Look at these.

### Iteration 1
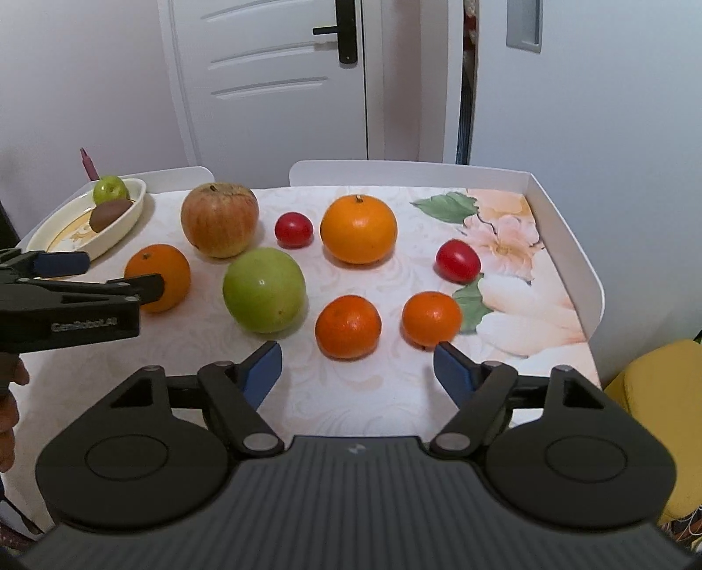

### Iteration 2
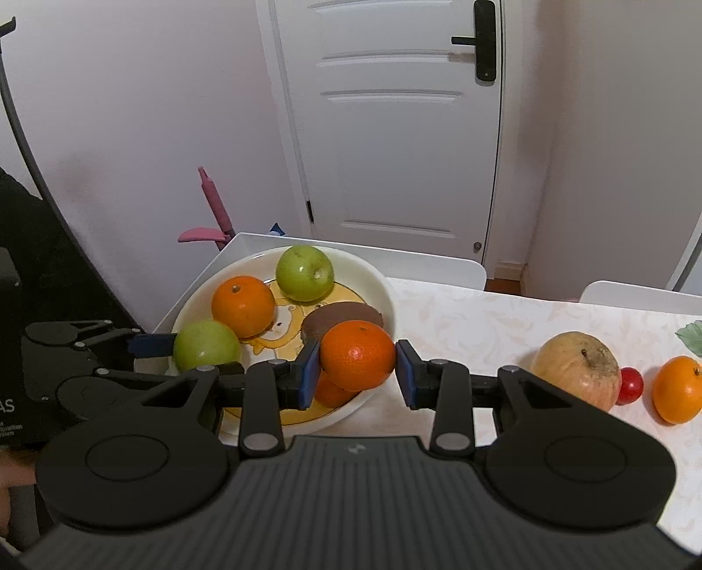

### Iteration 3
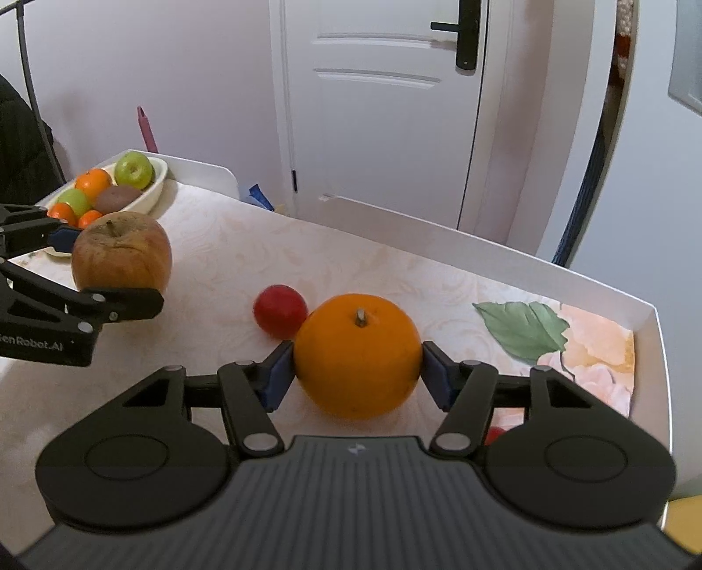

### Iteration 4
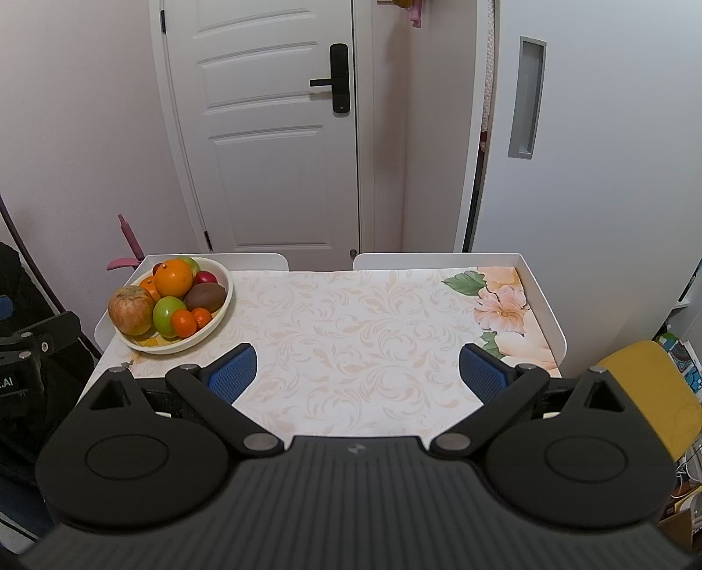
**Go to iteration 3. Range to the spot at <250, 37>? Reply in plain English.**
About 0.948 m from the camera.

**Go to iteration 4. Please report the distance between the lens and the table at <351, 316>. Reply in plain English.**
The depth is 0.447 m.

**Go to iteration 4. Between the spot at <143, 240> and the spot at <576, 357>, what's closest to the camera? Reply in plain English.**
That's the spot at <576, 357>.

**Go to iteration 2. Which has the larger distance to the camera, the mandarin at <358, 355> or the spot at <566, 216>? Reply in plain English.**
Farther: the spot at <566, 216>

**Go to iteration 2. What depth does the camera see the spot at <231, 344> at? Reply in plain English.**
The depth is 0.219 m.

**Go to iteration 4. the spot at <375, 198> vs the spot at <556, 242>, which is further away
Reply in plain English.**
The spot at <375, 198>.

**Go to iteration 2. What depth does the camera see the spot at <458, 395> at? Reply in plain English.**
Around 0.077 m.

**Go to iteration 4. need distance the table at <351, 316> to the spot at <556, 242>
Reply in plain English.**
0.432 m or so.

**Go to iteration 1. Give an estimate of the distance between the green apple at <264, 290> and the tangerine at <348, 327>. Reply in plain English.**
Estimated: 0.054 m.

